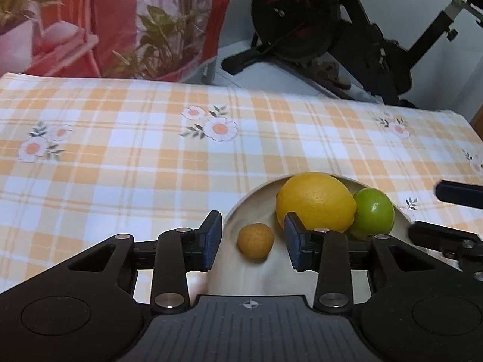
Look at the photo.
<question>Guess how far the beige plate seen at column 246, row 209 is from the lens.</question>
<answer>Close to 21.7 centimeters.</answer>
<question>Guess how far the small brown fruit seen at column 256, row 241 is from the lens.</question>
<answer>Close to 19.7 centimeters.</answer>
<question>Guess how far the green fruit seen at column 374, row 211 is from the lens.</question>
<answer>Close to 21.2 centimeters.</answer>
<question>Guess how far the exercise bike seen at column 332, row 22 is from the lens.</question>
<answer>Close to 107.5 centimeters.</answer>
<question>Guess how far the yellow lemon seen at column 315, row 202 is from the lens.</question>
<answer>Close to 19.6 centimeters.</answer>
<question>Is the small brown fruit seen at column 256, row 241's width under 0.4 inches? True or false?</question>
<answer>false</answer>
